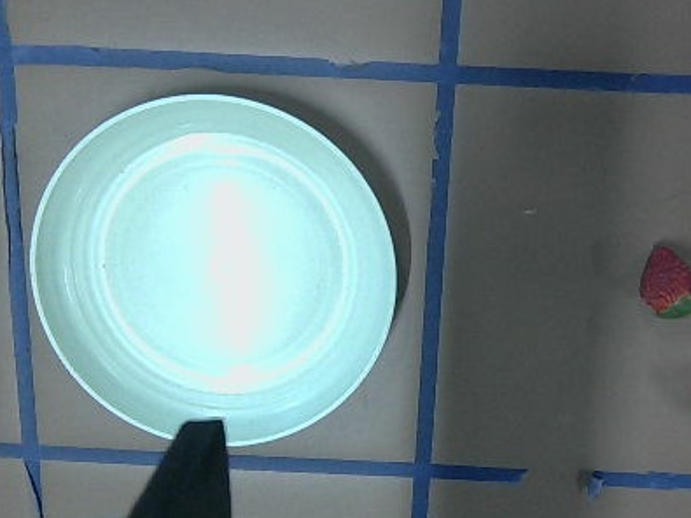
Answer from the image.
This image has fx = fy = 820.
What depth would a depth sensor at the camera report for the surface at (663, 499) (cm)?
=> 48.9
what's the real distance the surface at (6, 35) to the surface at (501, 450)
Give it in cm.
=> 36.2
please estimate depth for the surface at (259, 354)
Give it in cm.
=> 47.8
